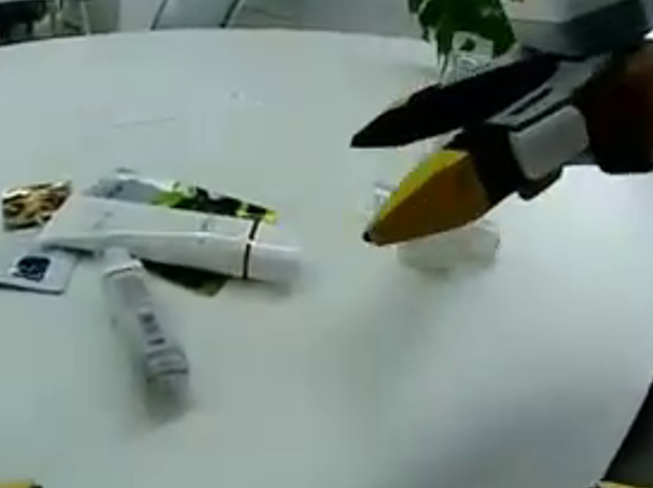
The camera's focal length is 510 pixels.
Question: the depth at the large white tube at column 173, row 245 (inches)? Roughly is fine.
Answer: 13 inches.

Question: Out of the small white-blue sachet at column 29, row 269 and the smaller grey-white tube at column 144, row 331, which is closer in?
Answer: The smaller grey-white tube is closer.

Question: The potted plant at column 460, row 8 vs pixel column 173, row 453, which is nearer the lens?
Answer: I'd say pixel column 173, row 453.

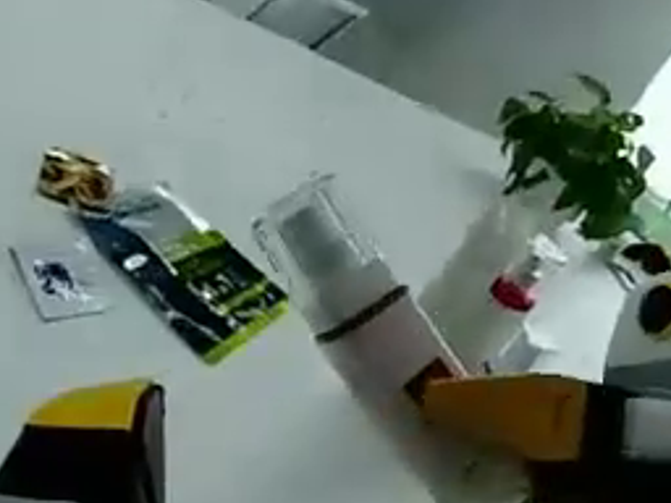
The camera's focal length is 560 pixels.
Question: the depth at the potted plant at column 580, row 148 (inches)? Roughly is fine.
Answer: 40 inches.

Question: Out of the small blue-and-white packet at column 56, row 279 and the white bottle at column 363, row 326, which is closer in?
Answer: The white bottle is closer.

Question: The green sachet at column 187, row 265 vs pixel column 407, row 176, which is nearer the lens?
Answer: I'd say the green sachet at column 187, row 265.

